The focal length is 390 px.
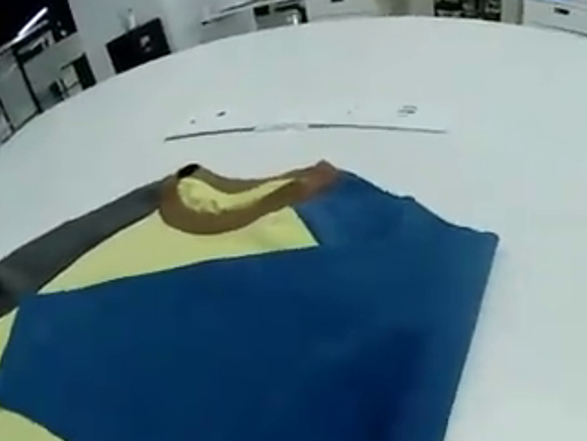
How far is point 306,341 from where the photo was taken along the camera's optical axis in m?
0.142

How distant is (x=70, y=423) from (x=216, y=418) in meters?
0.085

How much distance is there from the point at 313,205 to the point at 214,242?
6.0 cm

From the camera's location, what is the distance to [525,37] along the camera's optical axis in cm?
52.9

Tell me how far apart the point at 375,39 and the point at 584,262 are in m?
0.515

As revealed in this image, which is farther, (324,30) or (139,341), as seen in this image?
(324,30)

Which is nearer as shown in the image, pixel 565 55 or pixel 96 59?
pixel 565 55

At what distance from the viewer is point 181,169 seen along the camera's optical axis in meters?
0.304

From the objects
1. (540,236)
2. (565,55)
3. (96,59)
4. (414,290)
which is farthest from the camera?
(96,59)

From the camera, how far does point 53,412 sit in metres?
0.152

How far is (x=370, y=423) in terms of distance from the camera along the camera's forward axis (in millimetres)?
109

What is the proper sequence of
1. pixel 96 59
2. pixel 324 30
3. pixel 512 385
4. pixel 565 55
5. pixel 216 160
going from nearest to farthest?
pixel 512 385 → pixel 216 160 → pixel 565 55 → pixel 324 30 → pixel 96 59

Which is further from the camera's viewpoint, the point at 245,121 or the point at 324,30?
the point at 324,30

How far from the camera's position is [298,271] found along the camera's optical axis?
17.6 centimetres

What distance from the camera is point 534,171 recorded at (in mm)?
217

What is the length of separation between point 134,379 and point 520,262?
0.187 metres

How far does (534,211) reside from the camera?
0.187 m

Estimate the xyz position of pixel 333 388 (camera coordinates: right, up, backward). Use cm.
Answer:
(1.3, -5.8, -12.3)

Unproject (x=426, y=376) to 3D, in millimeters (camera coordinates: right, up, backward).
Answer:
(45, -52, -117)

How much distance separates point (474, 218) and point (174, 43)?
2.750m

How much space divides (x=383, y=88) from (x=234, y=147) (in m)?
0.156

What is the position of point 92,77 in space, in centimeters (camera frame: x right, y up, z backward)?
(-178.7, 136.5, -292.5)

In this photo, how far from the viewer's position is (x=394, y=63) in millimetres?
438
